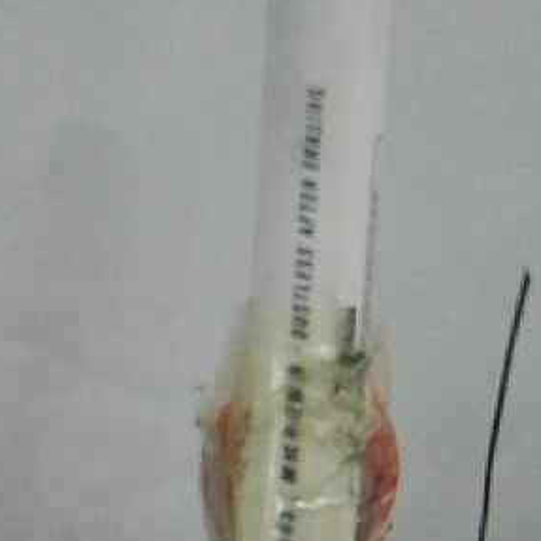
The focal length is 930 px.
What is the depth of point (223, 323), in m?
0.166
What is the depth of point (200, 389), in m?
0.166
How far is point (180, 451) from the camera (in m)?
0.167
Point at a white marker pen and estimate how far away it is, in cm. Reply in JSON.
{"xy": [310, 353], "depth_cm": 11.0}
